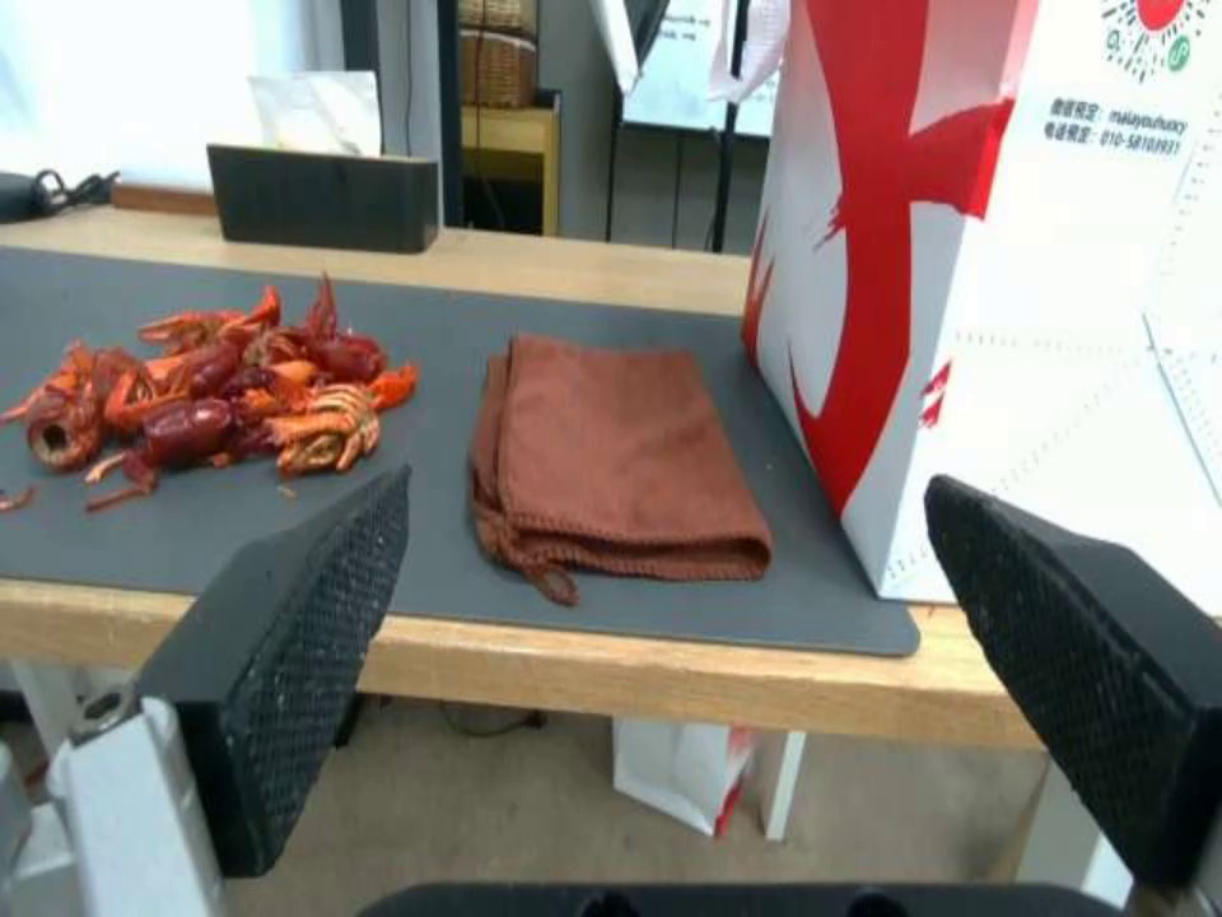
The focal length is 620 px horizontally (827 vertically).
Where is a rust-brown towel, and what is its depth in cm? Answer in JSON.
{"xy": [605, 469], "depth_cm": 32.8}
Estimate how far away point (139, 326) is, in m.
0.48
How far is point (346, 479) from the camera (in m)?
0.33
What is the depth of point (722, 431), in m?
0.38
